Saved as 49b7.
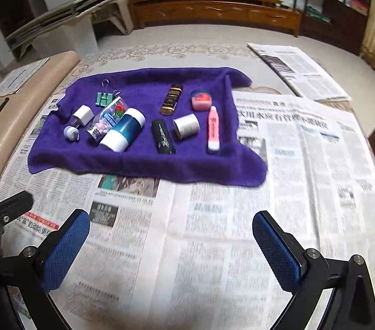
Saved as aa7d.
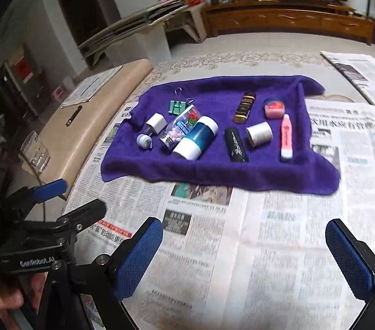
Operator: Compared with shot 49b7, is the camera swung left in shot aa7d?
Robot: yes
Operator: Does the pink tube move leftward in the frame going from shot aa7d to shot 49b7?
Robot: yes
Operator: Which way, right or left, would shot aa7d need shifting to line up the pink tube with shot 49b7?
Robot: left
